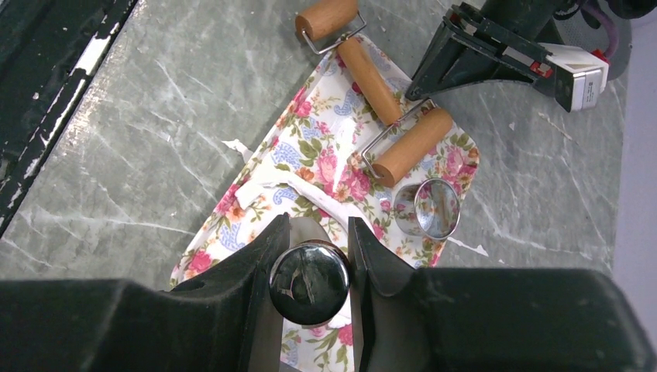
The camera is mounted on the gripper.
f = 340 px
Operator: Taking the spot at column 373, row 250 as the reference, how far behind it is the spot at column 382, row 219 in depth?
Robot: 235 mm
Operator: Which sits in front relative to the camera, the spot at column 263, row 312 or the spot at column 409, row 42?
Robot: The spot at column 263, row 312
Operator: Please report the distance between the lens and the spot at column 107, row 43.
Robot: 254 mm
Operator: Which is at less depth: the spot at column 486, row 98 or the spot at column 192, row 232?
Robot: The spot at column 192, row 232
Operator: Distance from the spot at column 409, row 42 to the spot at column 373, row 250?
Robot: 348 mm
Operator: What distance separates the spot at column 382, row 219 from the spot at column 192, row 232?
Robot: 176 mm
